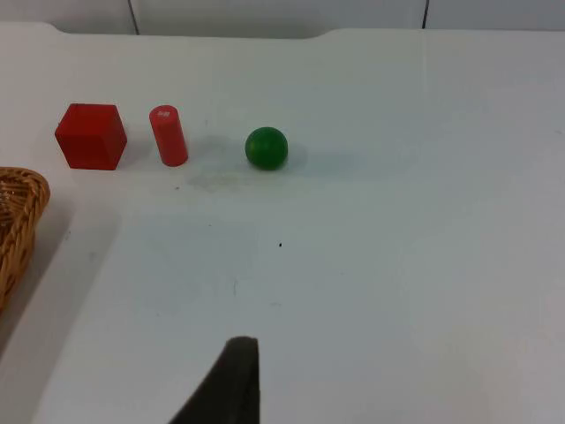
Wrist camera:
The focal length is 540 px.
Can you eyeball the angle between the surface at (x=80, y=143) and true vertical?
2 degrees
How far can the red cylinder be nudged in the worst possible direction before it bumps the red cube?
5 cm
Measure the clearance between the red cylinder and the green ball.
6 cm
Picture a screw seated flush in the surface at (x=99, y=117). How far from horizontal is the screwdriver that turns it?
88 degrees
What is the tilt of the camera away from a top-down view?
42 degrees
